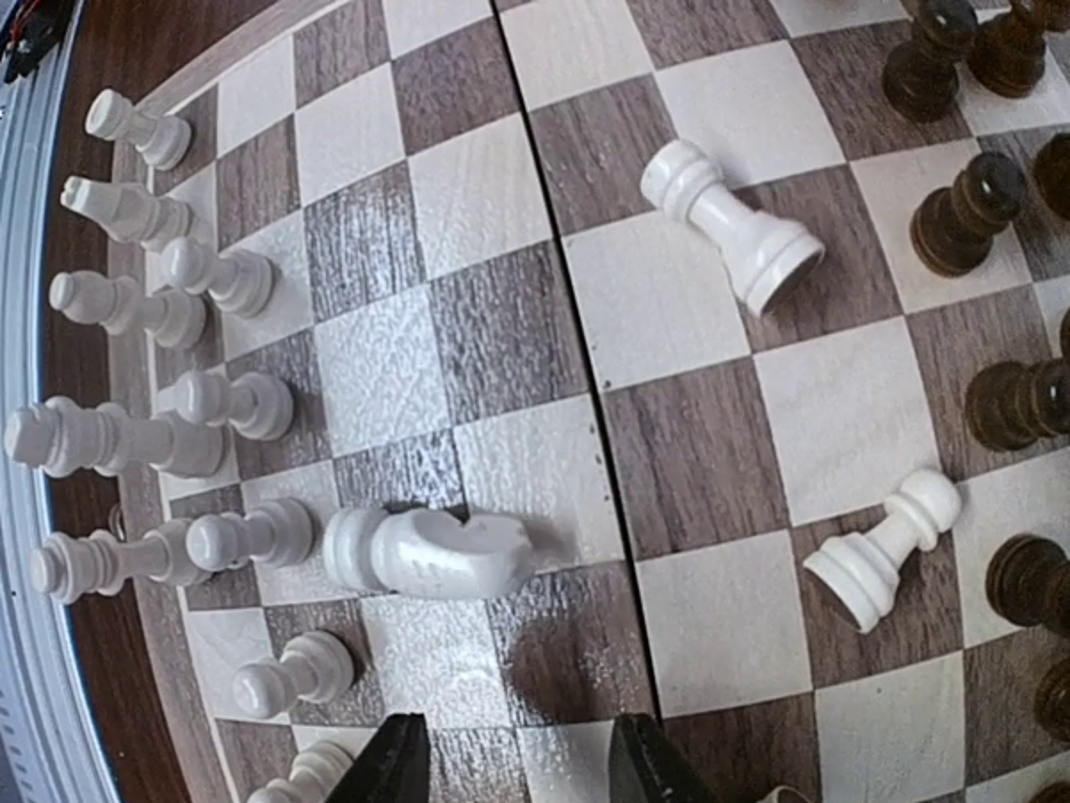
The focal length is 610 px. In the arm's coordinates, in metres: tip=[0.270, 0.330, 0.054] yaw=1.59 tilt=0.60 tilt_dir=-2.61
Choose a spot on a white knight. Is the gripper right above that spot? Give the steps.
White knight: at (429, 552)
Spot straight below the gripper: (546, 713)
Error right in the picture ≈ -0.014 m
Error up in the picture ≈ 0.033 m
Picture right, in the arm's axes = (cos(yaw), sin(yaw)) = (cos(1.59), sin(1.59)) = (-0.019, 1.000)
Picture up, in the arm's axes = (-sin(yaw), cos(yaw)) = (-1.000, -0.019)
Move = error right * picture right + error up * picture up = -0.014 * (-0.019, 1.000) + 0.033 * (-1.000, -0.019) = (-0.033, -0.015) m
New position = tip + move = (0.270, 0.330) + (-0.033, -0.015) = (0.237, 0.315) m
Distance to move = sqrt((-0.033)^2 + (-0.015)^2) = 0.036 m
Lined up (within 0.02 m)? 0.036 >= 0.02, so no
